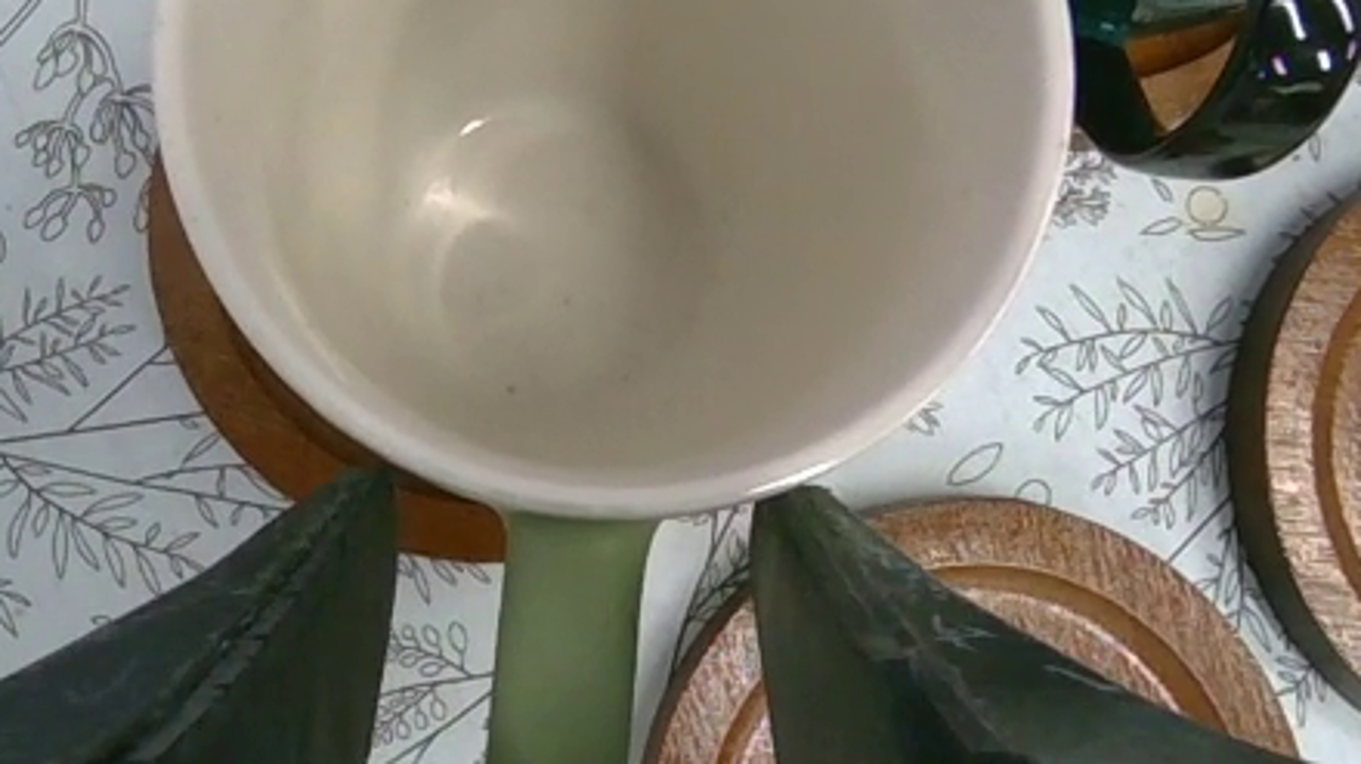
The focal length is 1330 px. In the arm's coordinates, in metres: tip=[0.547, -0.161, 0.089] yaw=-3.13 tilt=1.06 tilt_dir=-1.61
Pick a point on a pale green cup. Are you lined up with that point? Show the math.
Pale green cup: at (604, 57)
Where the gripper would land if it went straight down: (571, 515)
Gap right in the image ≈ 0.005 m
Gap up in the image ≈ 0.060 m
Image right, in the arm's axes = (cos(yaw), sin(yaw)) = (cos(-3.13), sin(-3.13)) = (-1.000, -0.012)
Image up, in the arm's axes = (-sin(yaw), cos(yaw)) = (0.012, -1.000)
Move = gap right × image right + gap up × image up = 0.005 × (-1.000, -0.012) + 0.060 × (0.012, -1.000) = (-0.004, -0.060) m
New position = tip + move = (0.547, -0.161) + (-0.004, -0.060) = (0.543, -0.221) m
Length of the move = √((-0.004)² + (-0.060)²) = 0.060 m
Lined up (within 0.02 m)? 0.060 ≥ 0.02, so no
